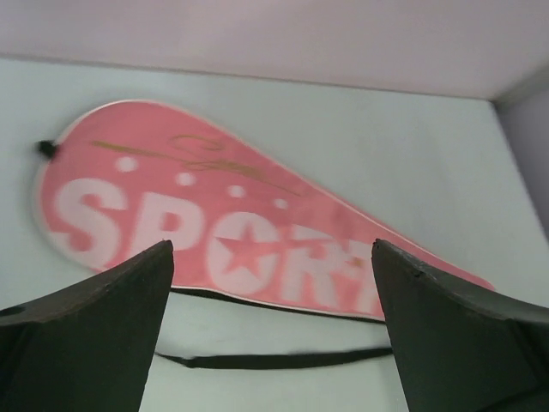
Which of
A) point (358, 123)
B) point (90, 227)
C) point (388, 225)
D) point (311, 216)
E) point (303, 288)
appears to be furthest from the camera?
point (358, 123)

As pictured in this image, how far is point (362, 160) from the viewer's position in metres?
0.59

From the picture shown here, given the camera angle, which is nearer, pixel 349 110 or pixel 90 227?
pixel 90 227

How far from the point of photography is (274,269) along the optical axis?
0.45m

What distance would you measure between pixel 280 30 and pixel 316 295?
1.249 feet

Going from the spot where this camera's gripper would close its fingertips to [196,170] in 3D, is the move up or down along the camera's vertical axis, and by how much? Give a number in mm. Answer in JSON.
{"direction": "up", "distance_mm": 65}

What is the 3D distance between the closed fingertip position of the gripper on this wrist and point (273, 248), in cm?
31.0

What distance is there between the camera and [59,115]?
42.9 centimetres

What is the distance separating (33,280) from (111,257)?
80 mm

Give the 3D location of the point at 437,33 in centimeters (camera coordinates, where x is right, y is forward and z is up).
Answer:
(27.3, 55.7, 28.9)

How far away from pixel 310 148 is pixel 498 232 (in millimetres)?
428

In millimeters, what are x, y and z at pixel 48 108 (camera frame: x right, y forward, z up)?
(-289, 425, 124)

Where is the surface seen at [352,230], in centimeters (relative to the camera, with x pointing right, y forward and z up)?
(11.9, 51.3, -3.7)

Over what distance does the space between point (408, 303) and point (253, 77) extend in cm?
52.6

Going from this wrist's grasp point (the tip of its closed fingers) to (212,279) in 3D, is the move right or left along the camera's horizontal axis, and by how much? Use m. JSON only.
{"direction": "left", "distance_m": 0.075}

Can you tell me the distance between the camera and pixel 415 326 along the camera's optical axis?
104 millimetres

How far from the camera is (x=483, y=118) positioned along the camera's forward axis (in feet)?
2.54

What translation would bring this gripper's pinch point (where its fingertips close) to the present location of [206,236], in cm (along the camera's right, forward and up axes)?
(-8.3, 26.2, -1.9)

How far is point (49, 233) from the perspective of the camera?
0.38 m

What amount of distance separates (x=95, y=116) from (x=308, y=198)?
309 millimetres

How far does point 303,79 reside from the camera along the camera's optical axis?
59.9cm

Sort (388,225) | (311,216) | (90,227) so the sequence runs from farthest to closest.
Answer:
(388,225)
(311,216)
(90,227)

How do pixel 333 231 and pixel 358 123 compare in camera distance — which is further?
pixel 358 123

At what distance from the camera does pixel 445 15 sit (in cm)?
52.2

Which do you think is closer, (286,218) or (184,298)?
(184,298)

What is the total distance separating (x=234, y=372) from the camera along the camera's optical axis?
1.328 feet

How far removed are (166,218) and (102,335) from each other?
329mm
